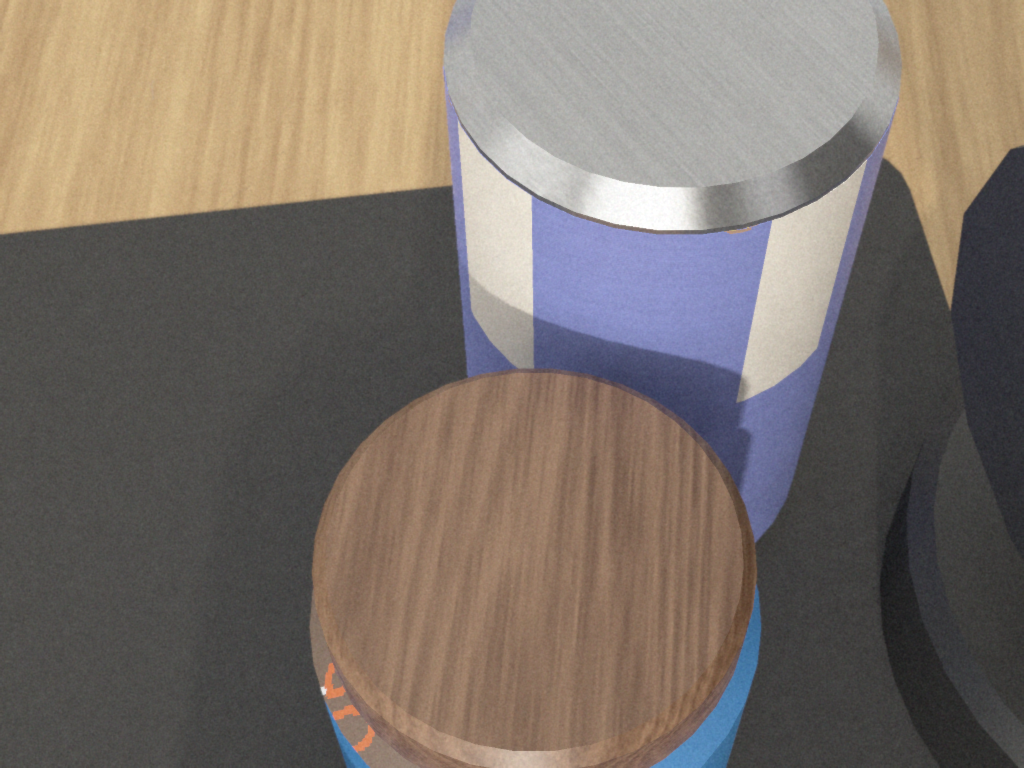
Q: How far would I have to move to get from the jar near (535, 583) to the can near (670, 200) in a straight line?
A) 2.8 centimeters
B) 5.4 centimeters
A: B
Q: How far would I have to move to get from the spot at (874, 102) to the spot at (387, 765) in a straight line?
A) 18.0 centimeters
B) 45.7 centimeters
C) 28.7 centimeters
D) 11.3 centimeters
A: D
Q: How far would I have to move to get from the spot at (802, 551) to the spot at (453, 254) in a straight line?
A) 2.5 centimeters
B) 1.2 centimeters
C) 10.3 centimeters
D) 5.1 centimeters
A: C
